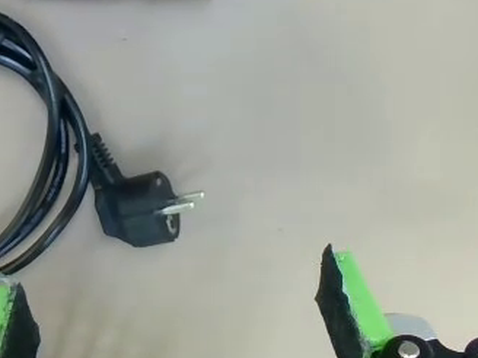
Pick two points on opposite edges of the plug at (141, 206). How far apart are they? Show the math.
Physical size ≈ 5.3 cm
Endpoints: (91, 178), (179, 228)
Size in pixels = sqrt((179 - 91)^2 + (228 - 178)^2) = 101 px
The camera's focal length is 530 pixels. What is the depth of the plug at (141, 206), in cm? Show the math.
Distance from the camera = focal length * physical size / size in pixels = 530 * 5.3 / 101 = 27.8 cm
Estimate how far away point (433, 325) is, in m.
0.32
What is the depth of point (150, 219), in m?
0.26
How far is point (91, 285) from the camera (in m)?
0.30
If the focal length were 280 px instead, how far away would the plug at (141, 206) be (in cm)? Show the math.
Distance from the camera = focal length * physical size / size in pixels = 280 * 5.3 / 101 = 14.7 cm
